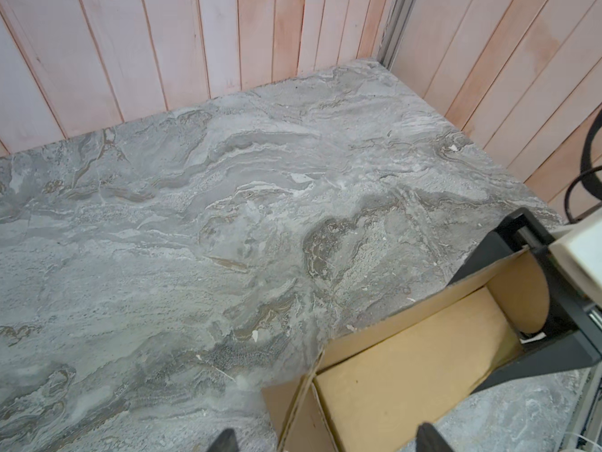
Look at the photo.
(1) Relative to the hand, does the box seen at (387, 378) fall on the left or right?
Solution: With the gripper as reference, the box seen at (387, 378) sits to the right.
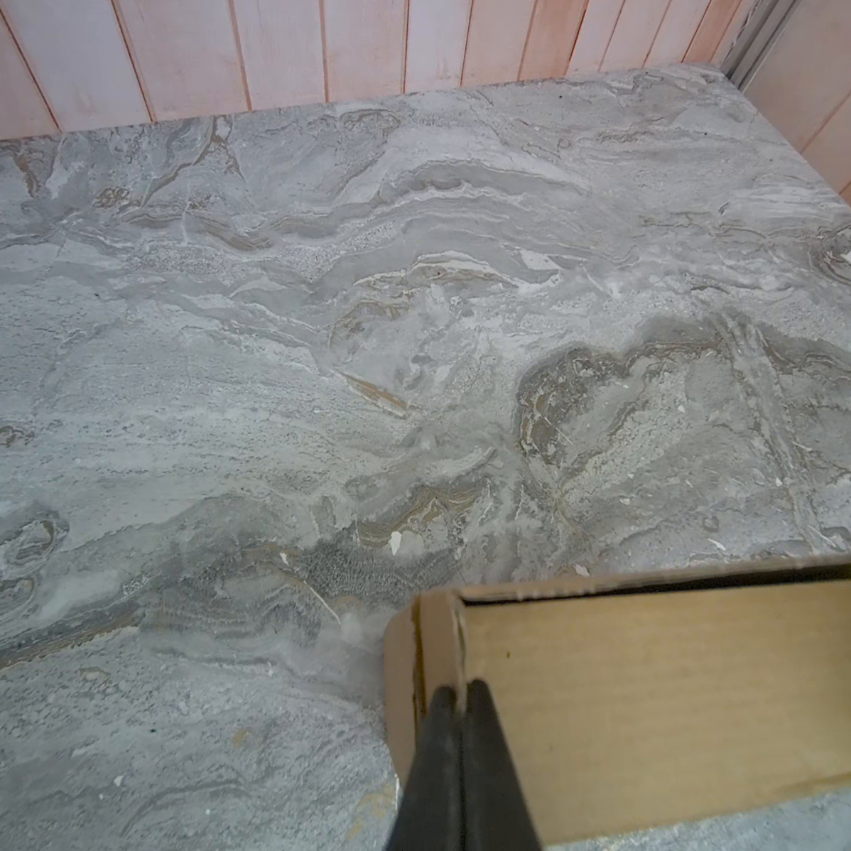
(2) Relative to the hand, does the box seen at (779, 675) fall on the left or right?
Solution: With the gripper as reference, the box seen at (779, 675) sits to the right.
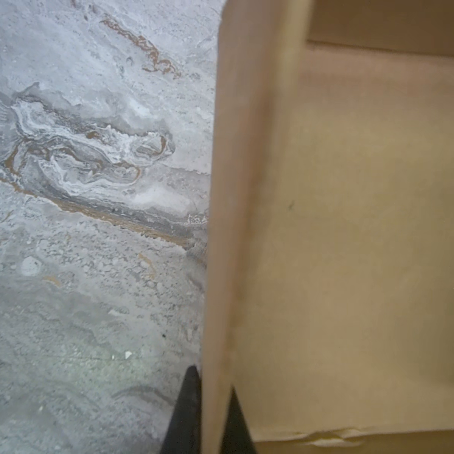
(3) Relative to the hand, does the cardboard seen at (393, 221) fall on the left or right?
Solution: With the gripper as reference, the cardboard seen at (393, 221) sits to the right.
